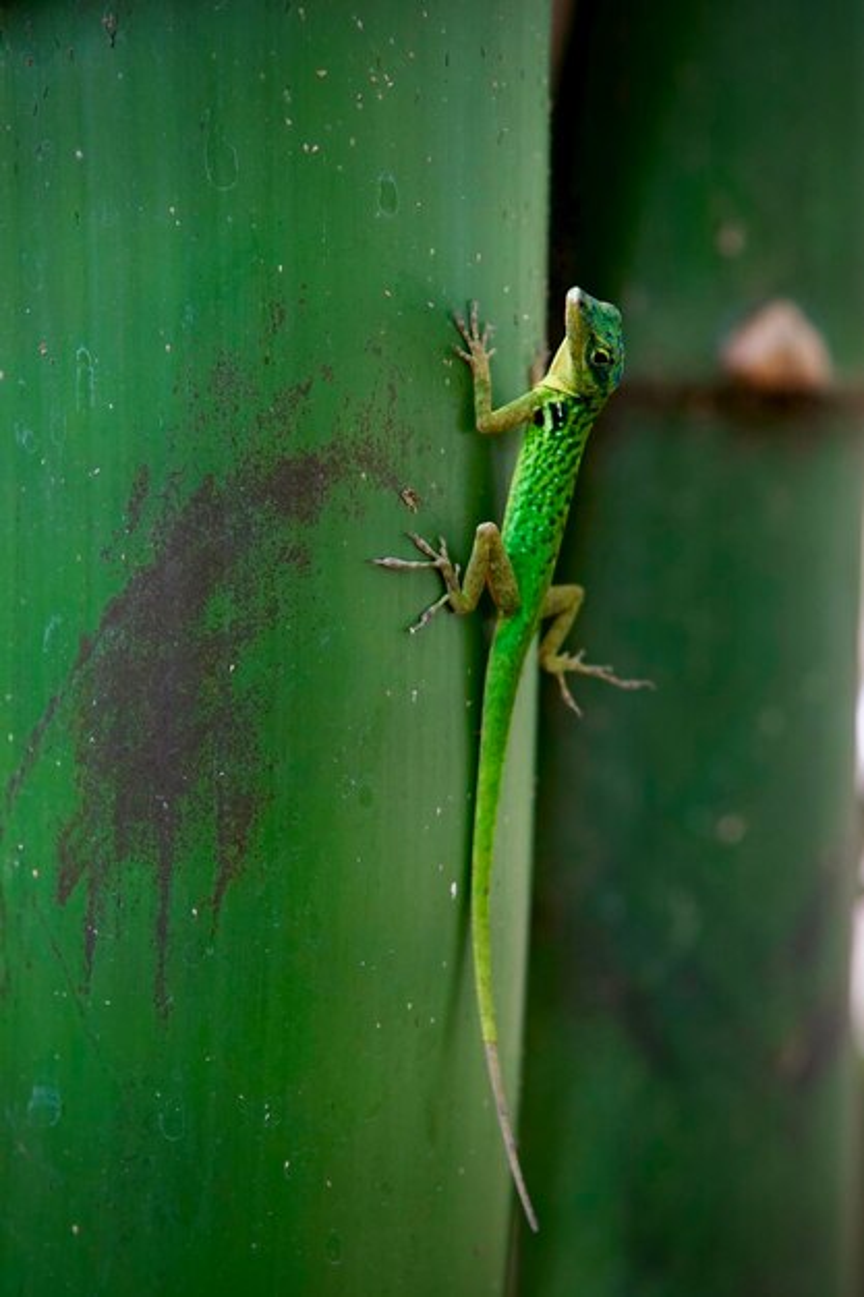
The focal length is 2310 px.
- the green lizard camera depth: 0.403 m
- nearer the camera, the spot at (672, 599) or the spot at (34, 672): the spot at (34, 672)
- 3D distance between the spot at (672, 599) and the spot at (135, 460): 0.143 m
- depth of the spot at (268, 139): 0.272 m
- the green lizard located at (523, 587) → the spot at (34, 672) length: 0.139 m
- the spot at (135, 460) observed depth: 0.273 m
